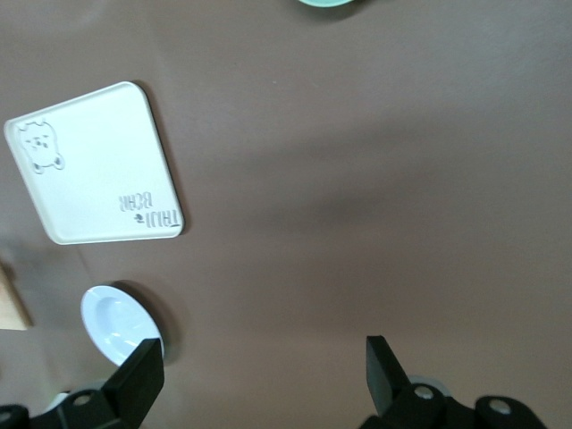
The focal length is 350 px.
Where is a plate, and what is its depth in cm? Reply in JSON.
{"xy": [88, 154], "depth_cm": 63.3}
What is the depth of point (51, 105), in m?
0.634
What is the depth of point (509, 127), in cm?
37.7
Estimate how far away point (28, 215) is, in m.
0.779
